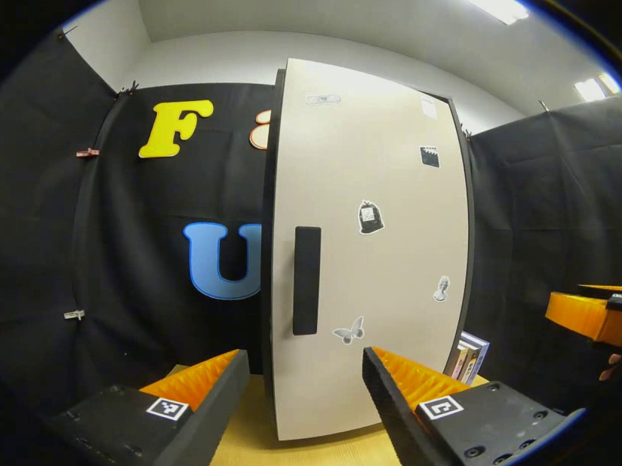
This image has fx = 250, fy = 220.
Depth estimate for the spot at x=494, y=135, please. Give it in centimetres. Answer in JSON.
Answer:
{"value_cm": 88.5}
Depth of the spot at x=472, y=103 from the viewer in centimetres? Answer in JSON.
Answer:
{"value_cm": 110.2}
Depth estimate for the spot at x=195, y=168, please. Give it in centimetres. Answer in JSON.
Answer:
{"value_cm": 88.3}
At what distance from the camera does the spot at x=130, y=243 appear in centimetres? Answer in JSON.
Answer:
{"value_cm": 77.0}
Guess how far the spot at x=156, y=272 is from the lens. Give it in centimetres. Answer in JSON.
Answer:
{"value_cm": 80.7}
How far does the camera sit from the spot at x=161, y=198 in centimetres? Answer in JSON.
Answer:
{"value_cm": 83.4}
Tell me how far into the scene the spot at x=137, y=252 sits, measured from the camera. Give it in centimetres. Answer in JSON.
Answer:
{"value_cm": 78.4}
